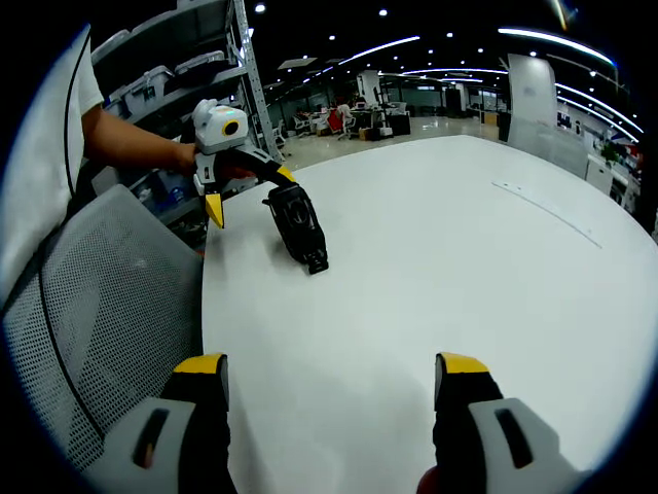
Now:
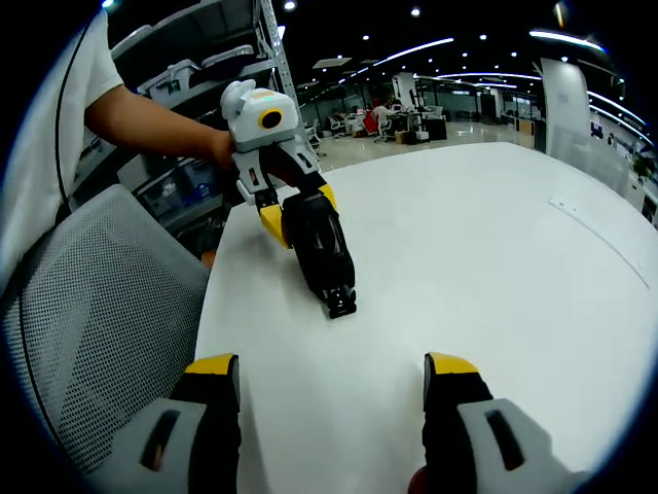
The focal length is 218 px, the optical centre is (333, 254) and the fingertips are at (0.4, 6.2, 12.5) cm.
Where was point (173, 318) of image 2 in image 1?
[176, 302]
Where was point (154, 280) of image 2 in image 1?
[156, 268]
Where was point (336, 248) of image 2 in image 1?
[311, 223]
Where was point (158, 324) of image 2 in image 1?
[163, 308]
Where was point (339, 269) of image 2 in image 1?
[313, 236]
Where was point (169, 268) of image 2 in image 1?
[167, 257]
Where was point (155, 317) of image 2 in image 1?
[160, 302]
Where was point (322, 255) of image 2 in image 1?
[301, 228]
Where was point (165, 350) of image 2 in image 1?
[171, 330]
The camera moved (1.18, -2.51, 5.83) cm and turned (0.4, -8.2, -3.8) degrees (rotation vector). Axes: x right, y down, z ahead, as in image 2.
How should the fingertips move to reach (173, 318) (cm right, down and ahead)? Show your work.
In image 1: (176, 302)
Lens distortion: too large to triangulate
Estimated depth ≈ 19.4 cm
Right of the camera ≈ -18.5 cm
Down from the camera ≈ 7.4 cm
Offset = (right, down, depth) - fingertips = (-18.5, 7.4, 19.4) - (0.4, 6.2, 12.5) = (-18.9, 1.2, 6.9) cm
Is that point where the fingertips would close? no
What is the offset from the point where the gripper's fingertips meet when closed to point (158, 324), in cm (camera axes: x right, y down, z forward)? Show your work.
In image 1: (163, 308)
Lens distortion: too large to triangulate
Estimated depth ≈ 17.0 cm
Right of the camera ≈ -18.8 cm
Down from the camera ≈ 7.6 cm
Offset = (right, down, depth) - fingertips = (-18.8, 7.6, 17.0) - (0.4, 6.2, 12.5) = (-19.2, 1.4, 4.5) cm
Is that point where the fingertips would close? no
